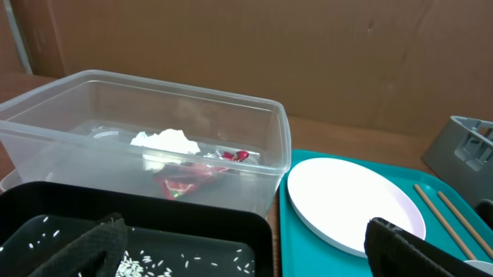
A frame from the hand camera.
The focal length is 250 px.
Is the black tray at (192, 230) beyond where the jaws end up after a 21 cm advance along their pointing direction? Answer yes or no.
no
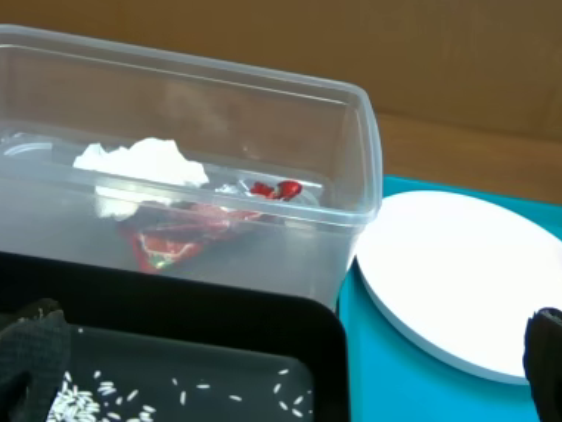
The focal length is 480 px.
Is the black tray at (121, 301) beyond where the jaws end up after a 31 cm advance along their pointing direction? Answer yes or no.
no
